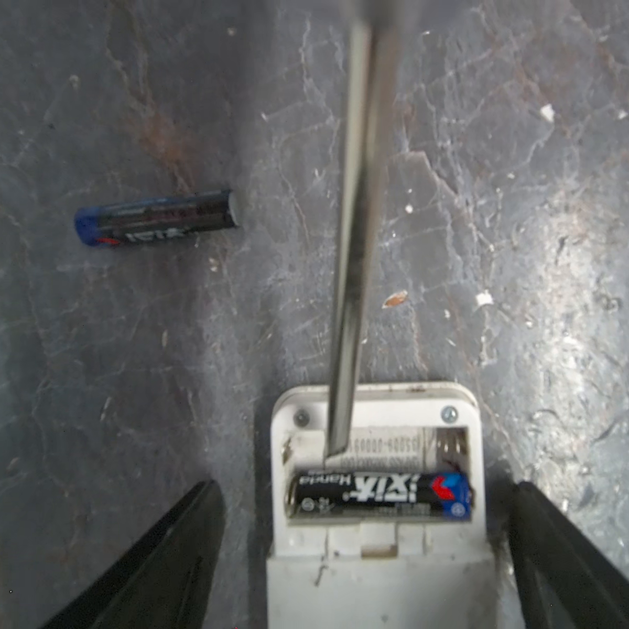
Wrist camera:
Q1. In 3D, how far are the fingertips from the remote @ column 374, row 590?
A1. 1.7cm

